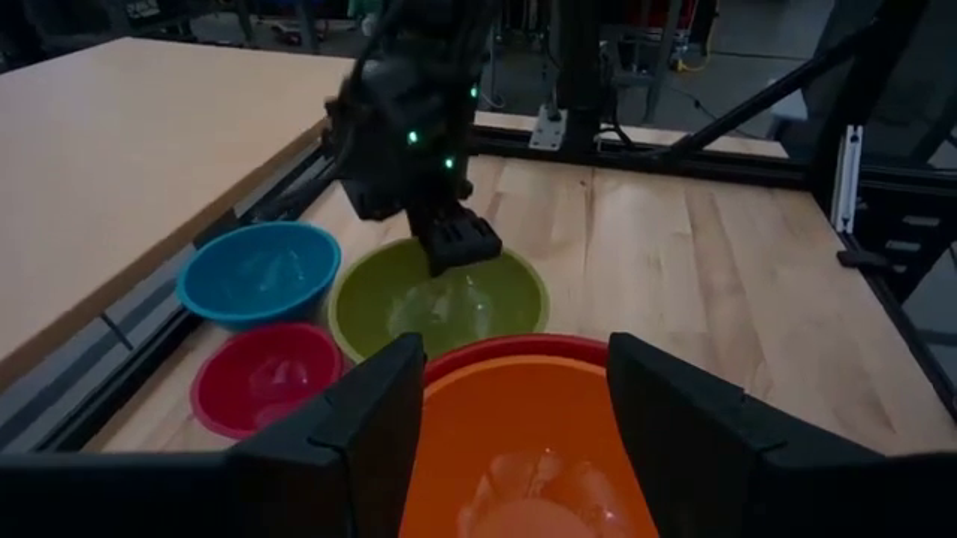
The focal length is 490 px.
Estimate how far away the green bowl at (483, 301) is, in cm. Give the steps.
True size: about 19.3 cm
Edges: (327, 302), (547, 293)
Size in pixels = sqrt((547 - 327)^2 + (302 - 293)^2) = 220 px
Depth = focal length * true size / size in pixels = 490 * 19.3 / 220 = 43.0 cm
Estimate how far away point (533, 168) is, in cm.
78.3
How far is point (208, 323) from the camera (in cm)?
50.4
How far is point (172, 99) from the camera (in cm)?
88.0
